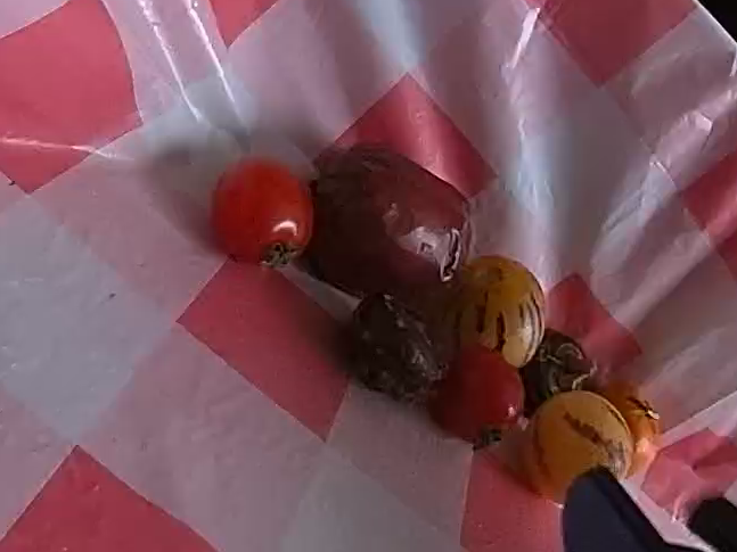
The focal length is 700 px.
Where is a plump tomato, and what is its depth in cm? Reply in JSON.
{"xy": [258, 205], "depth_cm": 22.0}
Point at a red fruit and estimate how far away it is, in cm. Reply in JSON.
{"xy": [480, 395], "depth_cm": 22.8}
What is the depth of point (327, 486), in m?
0.191
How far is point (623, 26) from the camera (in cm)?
23.1
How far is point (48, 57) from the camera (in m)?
0.186
